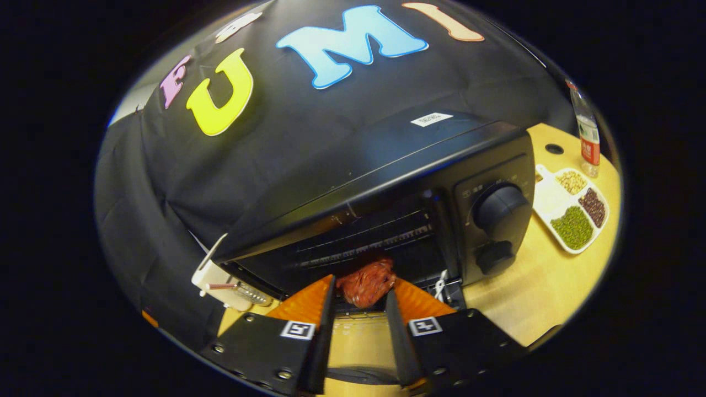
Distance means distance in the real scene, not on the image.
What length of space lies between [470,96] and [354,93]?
11.36 inches

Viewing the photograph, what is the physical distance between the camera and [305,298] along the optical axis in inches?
3.92

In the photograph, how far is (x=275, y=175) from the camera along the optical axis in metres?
0.45

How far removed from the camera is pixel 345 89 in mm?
328

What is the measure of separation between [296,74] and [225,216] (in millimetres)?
587

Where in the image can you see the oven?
(386,182)

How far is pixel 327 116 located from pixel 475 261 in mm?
413

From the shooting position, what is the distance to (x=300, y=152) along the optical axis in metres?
0.42

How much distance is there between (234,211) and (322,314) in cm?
60.4

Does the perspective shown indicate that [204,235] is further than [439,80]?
Yes

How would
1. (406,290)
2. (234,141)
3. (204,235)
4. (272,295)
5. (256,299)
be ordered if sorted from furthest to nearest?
(204,235) > (234,141) > (256,299) > (272,295) > (406,290)

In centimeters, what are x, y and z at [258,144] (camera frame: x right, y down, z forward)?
(-26.0, -17.7, 40.7)

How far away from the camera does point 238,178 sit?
0.46m

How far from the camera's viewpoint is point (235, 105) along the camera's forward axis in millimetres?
338

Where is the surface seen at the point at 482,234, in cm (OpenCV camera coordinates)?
(9.0, 2.5, 9.9)

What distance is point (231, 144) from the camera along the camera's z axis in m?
0.40

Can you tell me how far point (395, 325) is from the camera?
0.07 meters

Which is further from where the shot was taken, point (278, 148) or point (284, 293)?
point (278, 148)
